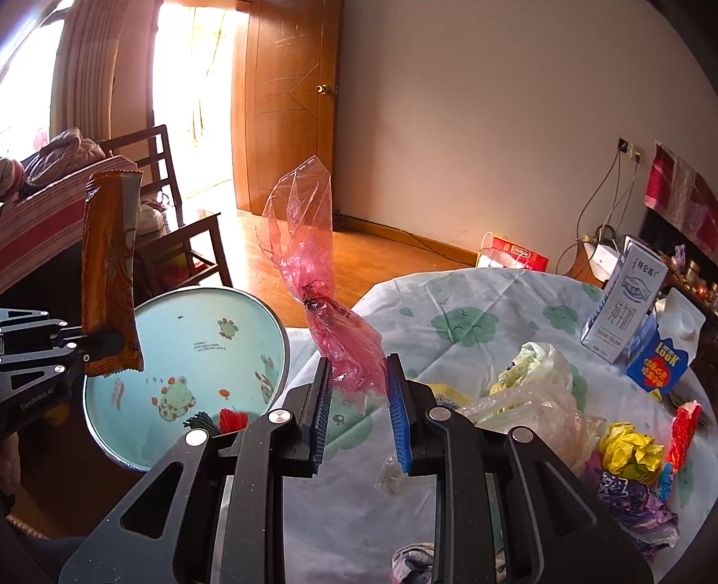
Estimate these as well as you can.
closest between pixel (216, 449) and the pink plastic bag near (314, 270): pixel (216, 449)
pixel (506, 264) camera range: 1.185 m
